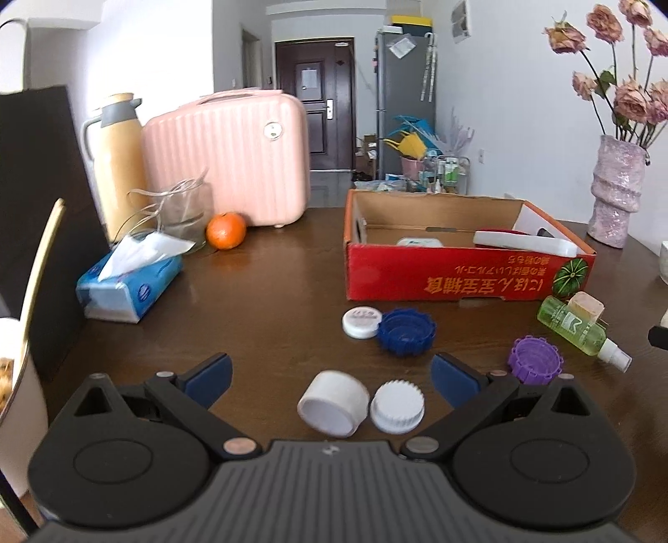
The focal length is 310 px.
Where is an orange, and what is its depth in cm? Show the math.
Location: (226, 231)
Edge pixels: (226, 212), (226, 250)
Apparent size = 250 − 212 = 38 px
Real size ≈ 6.0 cm
Distance from the camera = focal length × real size ÷ apparent size = 310 × 6.0 ÷ 38 = 48.9 cm
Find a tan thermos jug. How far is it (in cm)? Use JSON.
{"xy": [115, 161], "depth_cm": 47.0}
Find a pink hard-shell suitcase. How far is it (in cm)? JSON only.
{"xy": [228, 157], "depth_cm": 47.1}
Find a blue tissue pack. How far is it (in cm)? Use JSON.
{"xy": [127, 284], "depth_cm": 29.7}
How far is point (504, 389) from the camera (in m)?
0.079
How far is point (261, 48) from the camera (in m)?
3.234
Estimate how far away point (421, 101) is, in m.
2.567
